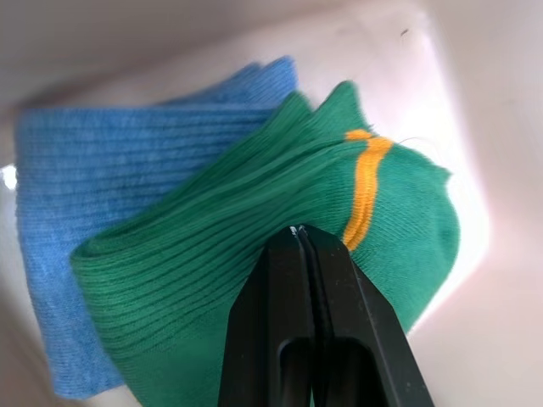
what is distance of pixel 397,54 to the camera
0.162 m

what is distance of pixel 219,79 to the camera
0.128 m

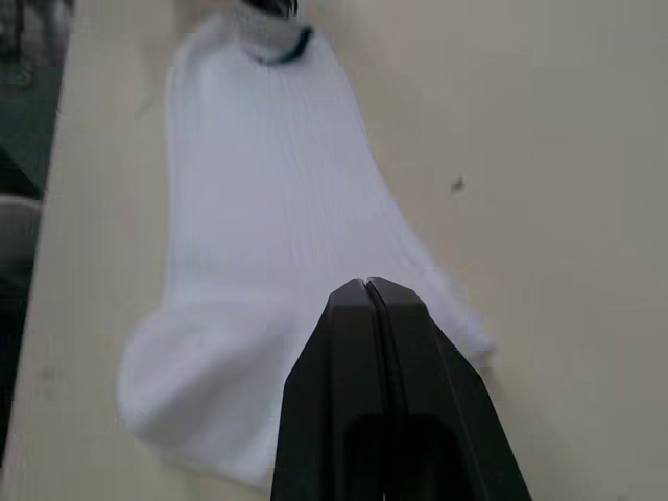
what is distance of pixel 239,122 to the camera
0.181 m

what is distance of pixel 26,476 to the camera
0.112 m

